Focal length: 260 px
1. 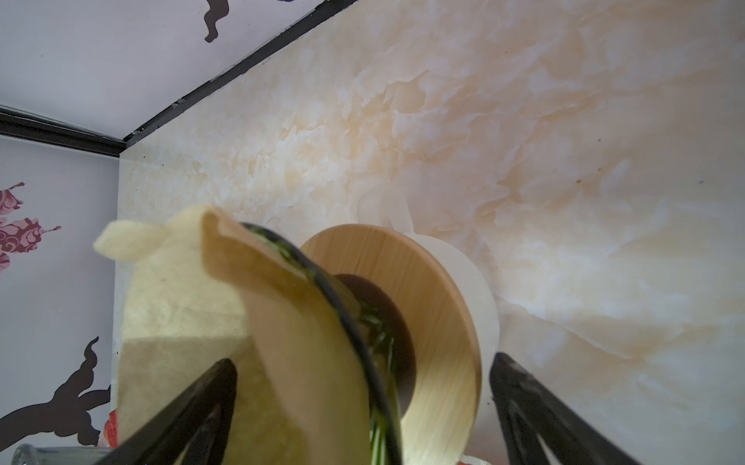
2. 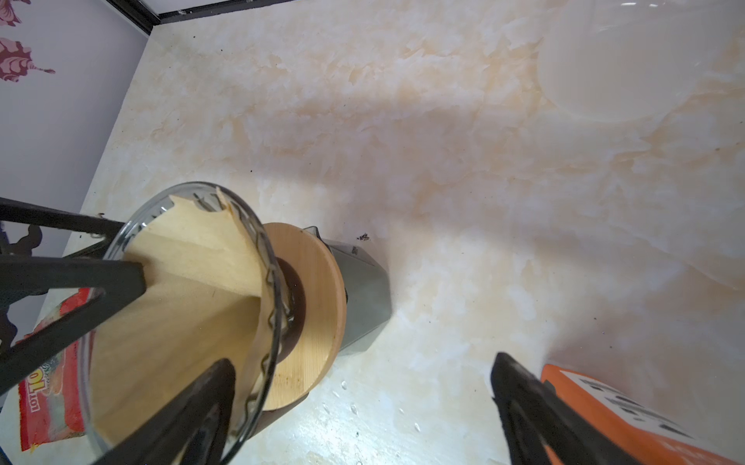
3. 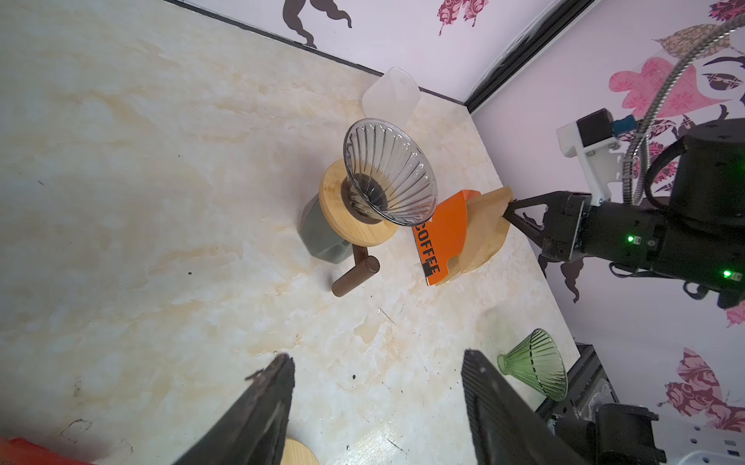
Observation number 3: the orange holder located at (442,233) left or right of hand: right
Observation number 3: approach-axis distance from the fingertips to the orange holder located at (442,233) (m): 0.31
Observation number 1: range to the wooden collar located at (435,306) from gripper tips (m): 0.04
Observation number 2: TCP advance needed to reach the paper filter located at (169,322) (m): 0.04
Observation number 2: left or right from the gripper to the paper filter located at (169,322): left
